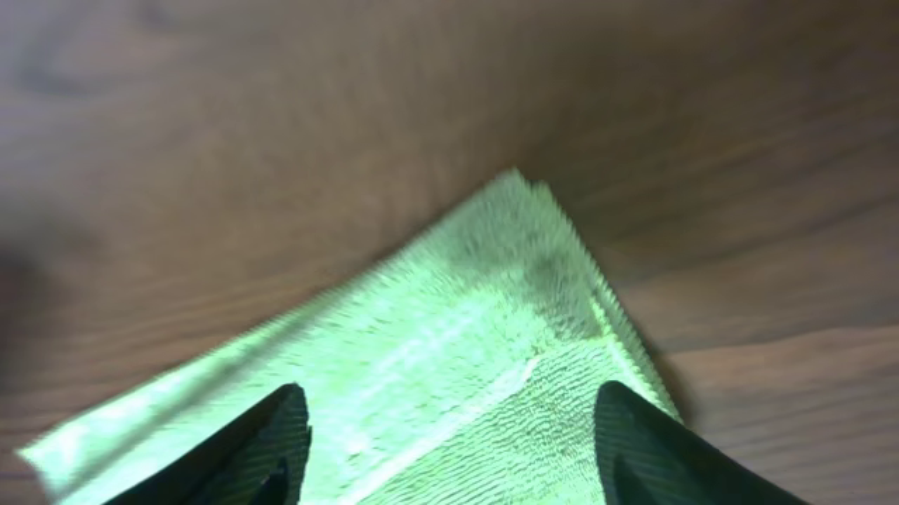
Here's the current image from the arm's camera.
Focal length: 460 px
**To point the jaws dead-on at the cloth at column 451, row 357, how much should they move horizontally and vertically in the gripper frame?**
0.2 cm to the right and 3.9 cm down

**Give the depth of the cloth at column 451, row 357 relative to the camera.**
about 17.6 cm

